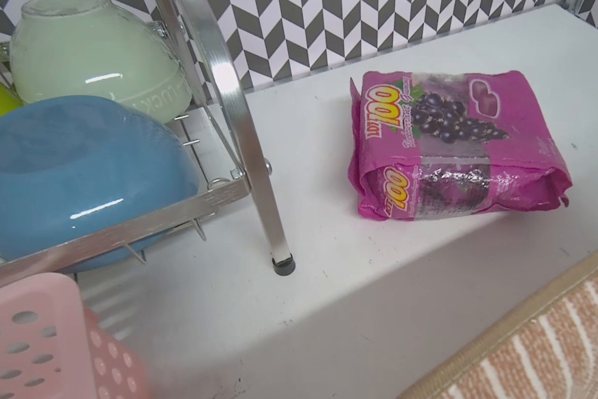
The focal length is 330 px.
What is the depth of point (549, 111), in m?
0.36
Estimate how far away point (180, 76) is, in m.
0.26
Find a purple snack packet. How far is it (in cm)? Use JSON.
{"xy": [454, 151], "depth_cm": 24.1}
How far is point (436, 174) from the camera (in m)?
0.24
